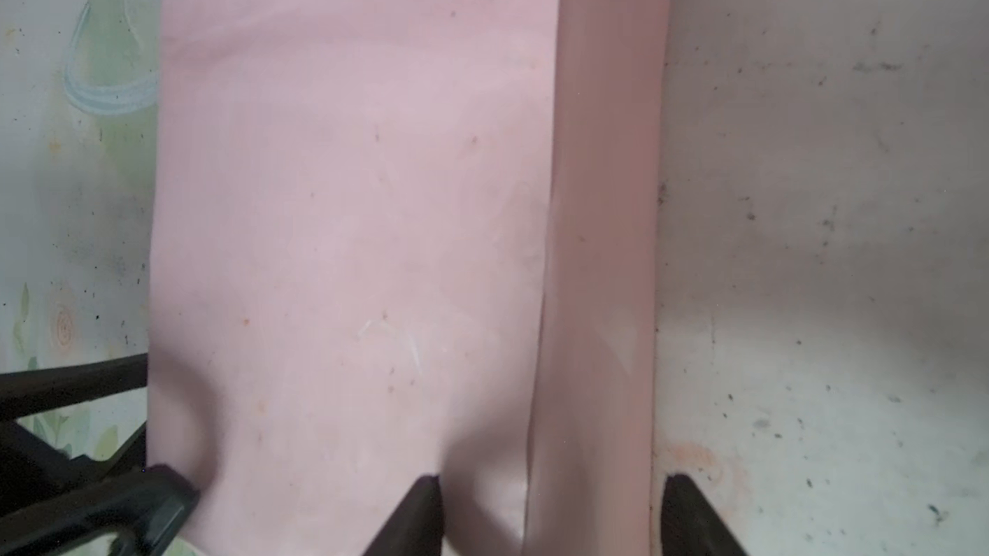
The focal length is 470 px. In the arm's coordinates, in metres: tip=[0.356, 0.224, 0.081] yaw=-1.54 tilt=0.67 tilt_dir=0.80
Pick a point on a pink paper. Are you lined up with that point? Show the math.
Pink paper: at (357, 94)
Where the gripper would land if it went straight down: (546, 503)
Gap right in the picture ≈ -0.038 m
Gap up in the picture ≈ 0.078 m
Picture right, in the arm's axes = (cos(yaw), sin(yaw)) = (cos(-1.54), sin(-1.54)) = (0.031, -1.000)
Picture up, in the arm's axes = (-sin(yaw), cos(yaw)) = (1.000, 0.031)
Move = gap right × picture right + gap up × picture up = -0.038 × (0.031, -1.000) + 0.078 × (1.000, 0.031) = (0.077, 0.040) m
Goal = tip + move = (0.356, 0.224) + (0.077, 0.040) = (0.433, 0.264) m
Distance to move = √(0.077² + 0.040²) = 0.087 m
Lined up (within 0.02 m)? 0.087 ≥ 0.02, so no
